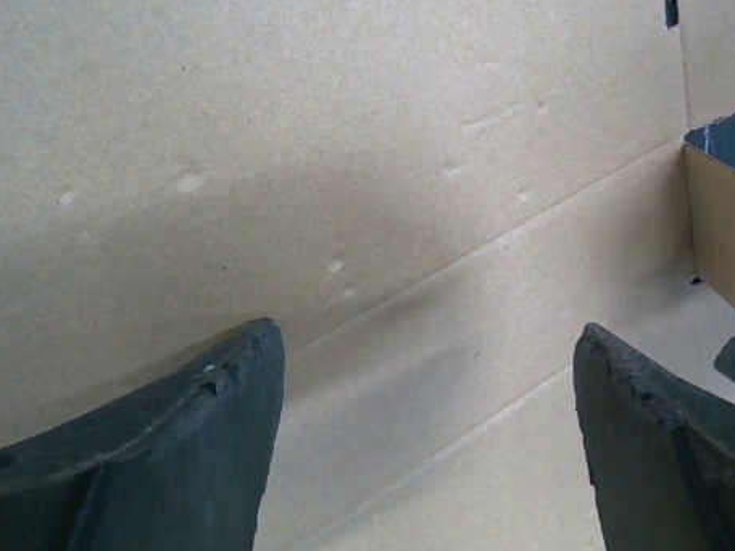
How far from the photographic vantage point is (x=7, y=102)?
0.117m

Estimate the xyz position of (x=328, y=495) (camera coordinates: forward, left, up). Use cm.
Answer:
(17.7, 0.9, -5.4)

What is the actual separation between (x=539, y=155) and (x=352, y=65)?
0.054 m

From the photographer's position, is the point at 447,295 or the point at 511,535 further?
the point at 511,535

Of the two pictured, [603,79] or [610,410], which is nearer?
[610,410]

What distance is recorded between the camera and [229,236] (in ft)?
0.460

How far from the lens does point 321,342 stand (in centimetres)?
15.9

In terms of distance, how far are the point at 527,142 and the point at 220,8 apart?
0.250 ft

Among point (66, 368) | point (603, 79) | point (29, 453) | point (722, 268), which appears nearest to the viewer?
point (29, 453)

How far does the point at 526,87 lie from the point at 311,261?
6.3 centimetres

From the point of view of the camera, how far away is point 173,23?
4.80 inches

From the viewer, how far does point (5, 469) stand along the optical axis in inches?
2.93

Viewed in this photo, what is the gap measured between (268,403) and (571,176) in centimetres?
9.2

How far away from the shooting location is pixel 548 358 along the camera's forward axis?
0.193m

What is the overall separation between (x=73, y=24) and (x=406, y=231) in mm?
76

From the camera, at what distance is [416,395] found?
0.579 ft

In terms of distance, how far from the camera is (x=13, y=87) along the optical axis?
0.116 meters

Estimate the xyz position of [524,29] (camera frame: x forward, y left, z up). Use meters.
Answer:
(0.150, -0.035, 0.055)

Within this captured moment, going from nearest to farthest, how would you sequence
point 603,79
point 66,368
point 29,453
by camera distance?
point 29,453, point 66,368, point 603,79

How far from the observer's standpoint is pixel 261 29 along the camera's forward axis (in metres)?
0.128

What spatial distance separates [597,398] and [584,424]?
0.044ft

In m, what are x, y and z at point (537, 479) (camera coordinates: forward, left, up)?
(0.210, -0.052, -0.062)

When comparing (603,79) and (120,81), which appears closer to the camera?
(120,81)
